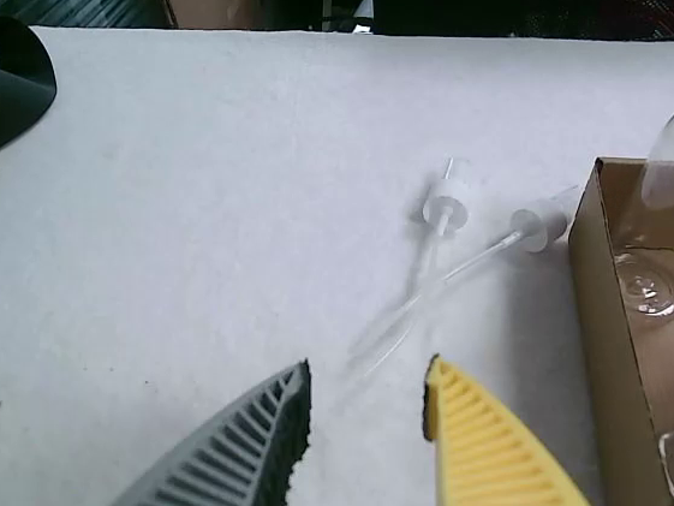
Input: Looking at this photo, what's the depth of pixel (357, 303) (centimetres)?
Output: 24 centimetres.
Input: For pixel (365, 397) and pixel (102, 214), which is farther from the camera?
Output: Pixel (102, 214).
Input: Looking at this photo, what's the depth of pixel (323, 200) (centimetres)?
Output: 28 centimetres.
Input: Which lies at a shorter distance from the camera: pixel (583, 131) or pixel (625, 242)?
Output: Pixel (625, 242).
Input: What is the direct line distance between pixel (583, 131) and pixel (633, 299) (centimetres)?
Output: 11 centimetres.
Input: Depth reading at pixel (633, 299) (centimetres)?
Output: 24 centimetres.
